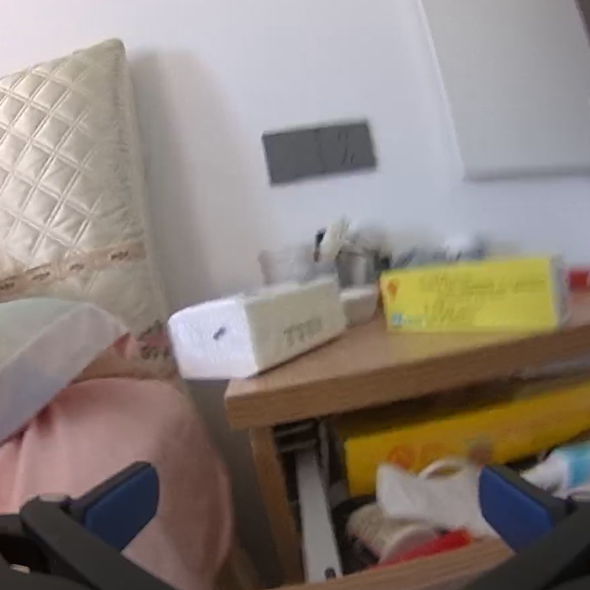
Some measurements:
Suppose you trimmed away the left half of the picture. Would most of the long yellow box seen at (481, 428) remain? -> yes
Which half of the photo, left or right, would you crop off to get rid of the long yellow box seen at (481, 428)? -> right
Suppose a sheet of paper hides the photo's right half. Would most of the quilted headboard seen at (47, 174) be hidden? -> no
